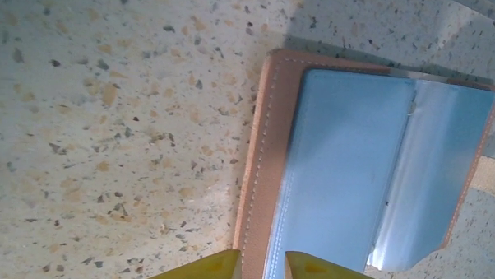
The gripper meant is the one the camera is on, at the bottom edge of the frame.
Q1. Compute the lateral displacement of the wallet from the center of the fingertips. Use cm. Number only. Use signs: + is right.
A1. 3.9

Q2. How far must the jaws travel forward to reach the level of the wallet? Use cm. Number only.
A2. 4.3

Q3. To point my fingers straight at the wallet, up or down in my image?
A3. up

